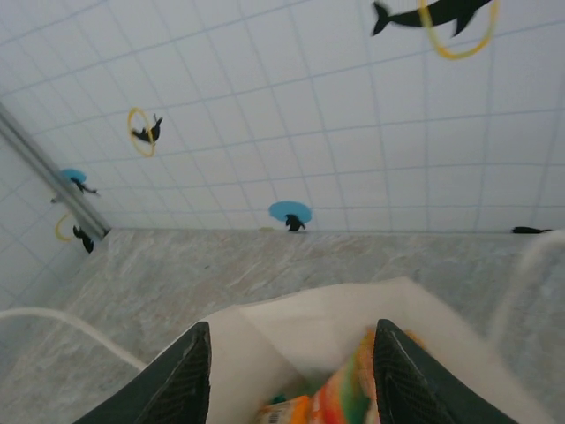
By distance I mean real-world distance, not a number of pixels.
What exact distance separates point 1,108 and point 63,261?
1.208ft

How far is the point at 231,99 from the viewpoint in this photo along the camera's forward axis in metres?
0.533

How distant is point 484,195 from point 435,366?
0.516 meters

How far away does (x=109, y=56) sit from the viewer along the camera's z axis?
0.548 meters

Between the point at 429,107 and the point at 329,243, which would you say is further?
the point at 329,243

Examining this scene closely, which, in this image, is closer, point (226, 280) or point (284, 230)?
point (226, 280)

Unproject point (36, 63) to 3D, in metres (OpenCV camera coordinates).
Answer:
(-0.441, -0.264, 0.604)

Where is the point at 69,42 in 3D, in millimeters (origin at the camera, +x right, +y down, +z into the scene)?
(-350, -274, 552)

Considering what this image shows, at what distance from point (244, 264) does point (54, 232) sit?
529mm

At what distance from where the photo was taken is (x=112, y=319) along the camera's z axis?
64.7 cm

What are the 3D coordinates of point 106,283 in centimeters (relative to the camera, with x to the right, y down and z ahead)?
(-38.4, 15.3, 73.5)

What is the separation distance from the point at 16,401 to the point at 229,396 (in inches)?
21.74

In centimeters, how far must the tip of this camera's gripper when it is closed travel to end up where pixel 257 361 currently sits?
20.5

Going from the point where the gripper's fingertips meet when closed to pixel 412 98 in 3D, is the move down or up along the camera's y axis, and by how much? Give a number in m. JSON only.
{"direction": "up", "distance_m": 0.182}

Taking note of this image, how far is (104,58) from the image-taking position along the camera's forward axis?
553mm

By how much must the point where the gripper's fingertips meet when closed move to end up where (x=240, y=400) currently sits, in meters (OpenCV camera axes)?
(-0.037, 0.111, 0.171)

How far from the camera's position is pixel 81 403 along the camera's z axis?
52.9 centimetres

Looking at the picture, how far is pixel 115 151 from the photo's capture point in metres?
0.707

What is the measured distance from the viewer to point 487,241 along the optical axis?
0.513 meters

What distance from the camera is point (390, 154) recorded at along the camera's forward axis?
510 mm

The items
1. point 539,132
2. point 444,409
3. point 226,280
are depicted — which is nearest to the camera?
point 444,409

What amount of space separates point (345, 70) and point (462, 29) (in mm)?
137

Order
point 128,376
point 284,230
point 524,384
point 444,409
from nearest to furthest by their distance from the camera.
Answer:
point 444,409, point 524,384, point 128,376, point 284,230

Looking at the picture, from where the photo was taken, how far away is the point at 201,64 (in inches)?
19.92

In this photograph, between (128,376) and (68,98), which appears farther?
(68,98)

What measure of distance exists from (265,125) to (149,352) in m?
0.412

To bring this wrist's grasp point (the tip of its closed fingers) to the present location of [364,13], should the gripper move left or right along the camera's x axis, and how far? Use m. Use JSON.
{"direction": "right", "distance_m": 0.088}
